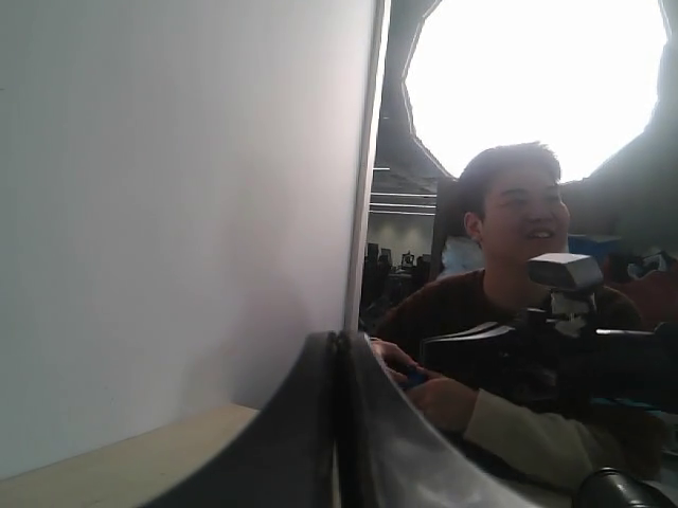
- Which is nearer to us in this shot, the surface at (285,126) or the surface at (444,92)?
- the surface at (285,126)
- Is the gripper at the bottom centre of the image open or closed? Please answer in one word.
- Closed
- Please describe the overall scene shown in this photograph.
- A smiling person with short dark hair sits on the right behind dark mechanical equipment, with a large bright light overhead. A plain pale panel fills the left side above a light tan surface, and dark gripper fingers extend up from the bottom centre. An indoor space with ceiling lights is visible in the background.
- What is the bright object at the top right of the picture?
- It is a large, brightly lit white light with a polygonal outline.
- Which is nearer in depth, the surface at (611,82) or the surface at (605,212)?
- the surface at (611,82)
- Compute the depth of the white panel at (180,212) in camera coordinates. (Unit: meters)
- 0.98 m
